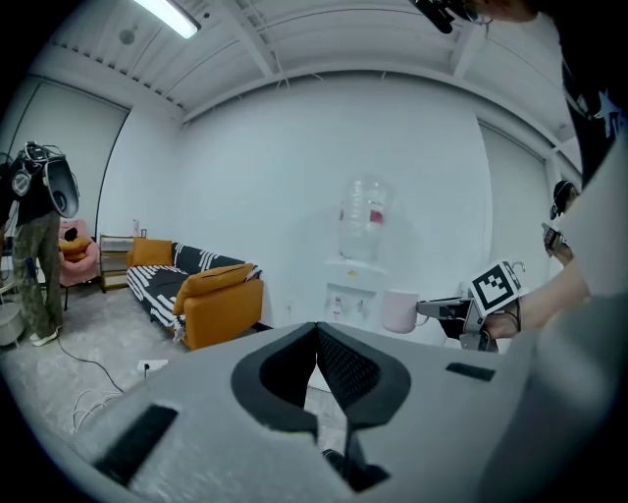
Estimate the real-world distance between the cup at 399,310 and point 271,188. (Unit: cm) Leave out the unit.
128.5
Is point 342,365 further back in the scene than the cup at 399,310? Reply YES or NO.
NO
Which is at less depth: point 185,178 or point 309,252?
point 309,252
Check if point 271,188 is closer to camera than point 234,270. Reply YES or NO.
NO
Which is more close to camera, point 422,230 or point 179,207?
point 422,230
